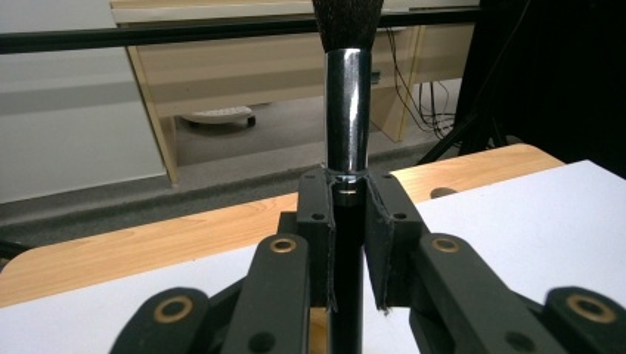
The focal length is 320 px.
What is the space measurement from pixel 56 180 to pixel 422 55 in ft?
5.462

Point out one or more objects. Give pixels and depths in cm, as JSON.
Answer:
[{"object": "upright brush", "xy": [347, 111], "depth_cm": 8.1}]

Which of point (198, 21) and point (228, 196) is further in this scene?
point (228, 196)

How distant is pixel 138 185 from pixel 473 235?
4.733ft

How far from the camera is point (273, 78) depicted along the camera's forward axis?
135.1 centimetres

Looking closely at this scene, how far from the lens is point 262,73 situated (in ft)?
4.332

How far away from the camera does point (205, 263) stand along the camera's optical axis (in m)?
0.338

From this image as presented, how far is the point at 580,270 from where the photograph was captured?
0.333 meters

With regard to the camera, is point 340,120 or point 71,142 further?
point 71,142

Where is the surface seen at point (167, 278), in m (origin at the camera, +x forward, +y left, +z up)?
(0.323, 0.148, -0.102)

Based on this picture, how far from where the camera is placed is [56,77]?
1059mm

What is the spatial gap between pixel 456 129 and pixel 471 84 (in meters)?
0.197

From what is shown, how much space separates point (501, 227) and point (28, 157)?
4.888ft

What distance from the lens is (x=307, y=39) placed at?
1.289 meters

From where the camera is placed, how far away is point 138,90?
3.841 feet

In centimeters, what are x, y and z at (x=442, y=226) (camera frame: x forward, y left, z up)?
(38.4, -15.4, -5.9)

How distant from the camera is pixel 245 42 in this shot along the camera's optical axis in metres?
1.223

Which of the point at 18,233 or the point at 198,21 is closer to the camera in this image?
the point at 198,21
